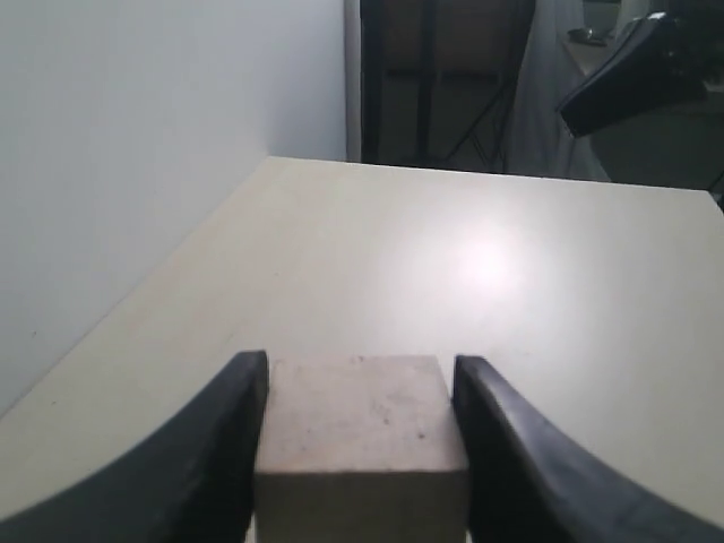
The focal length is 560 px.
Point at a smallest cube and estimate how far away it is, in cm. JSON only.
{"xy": [393, 449], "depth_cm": 8.0}
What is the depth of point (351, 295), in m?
0.610
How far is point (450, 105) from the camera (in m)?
3.414
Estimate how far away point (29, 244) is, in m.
0.471
